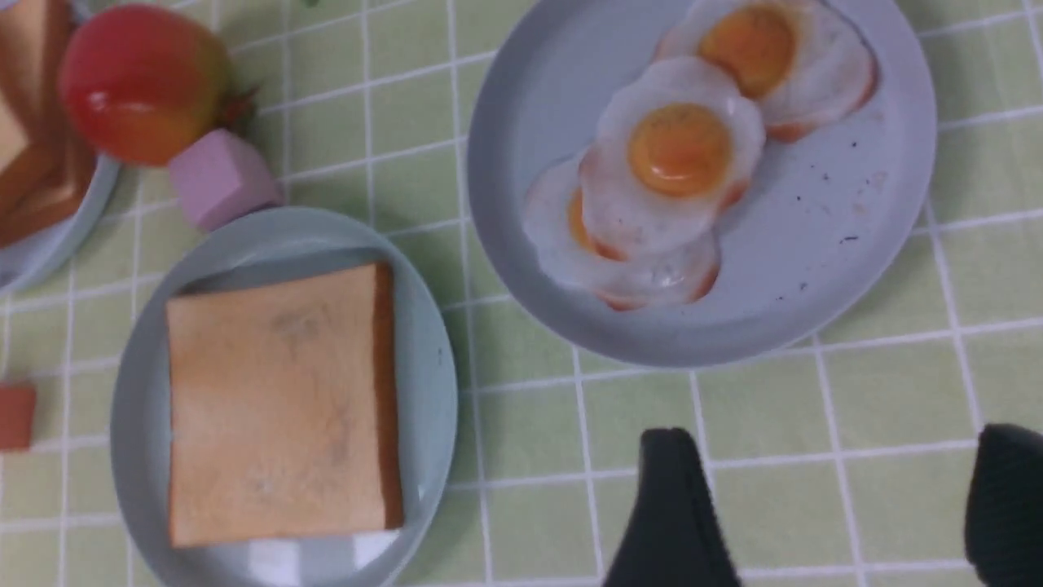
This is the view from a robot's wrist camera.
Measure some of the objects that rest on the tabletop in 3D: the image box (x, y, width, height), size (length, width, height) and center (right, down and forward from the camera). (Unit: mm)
- pink cube: [169, 130, 115, 102]; [41, 39, 38]; [-141, -52, 376] mm

